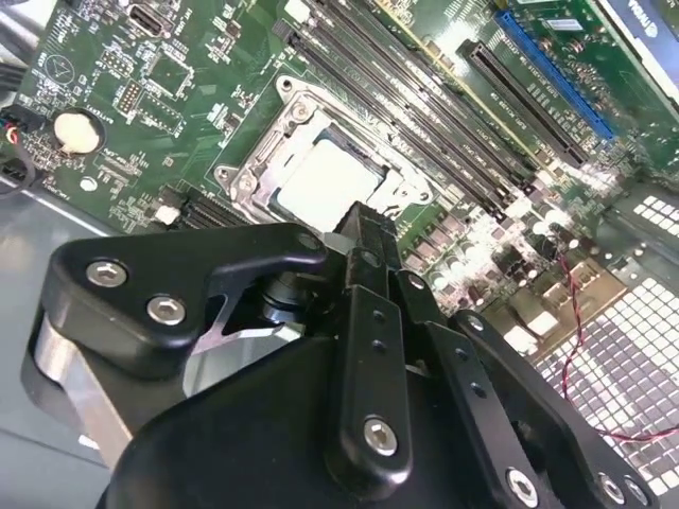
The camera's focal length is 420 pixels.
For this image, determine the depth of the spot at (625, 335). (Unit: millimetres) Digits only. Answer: 225
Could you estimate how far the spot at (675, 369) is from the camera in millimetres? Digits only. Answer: 197
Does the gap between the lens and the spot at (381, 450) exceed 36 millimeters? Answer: Yes.
